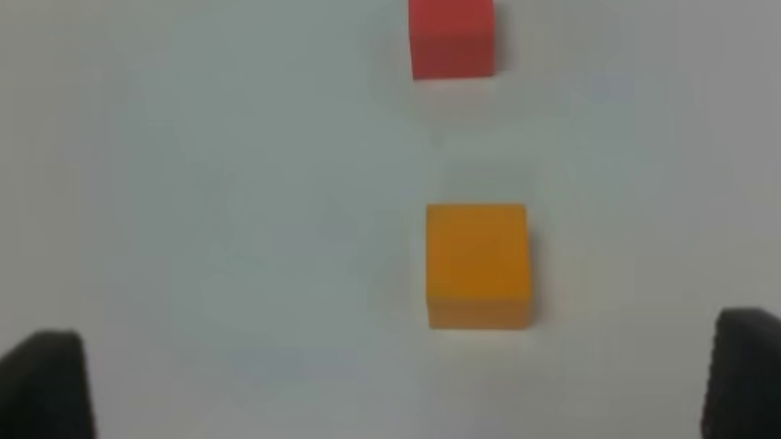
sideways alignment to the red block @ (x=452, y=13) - 4.1 cm to the right
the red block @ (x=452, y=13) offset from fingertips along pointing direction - 29.4 cm
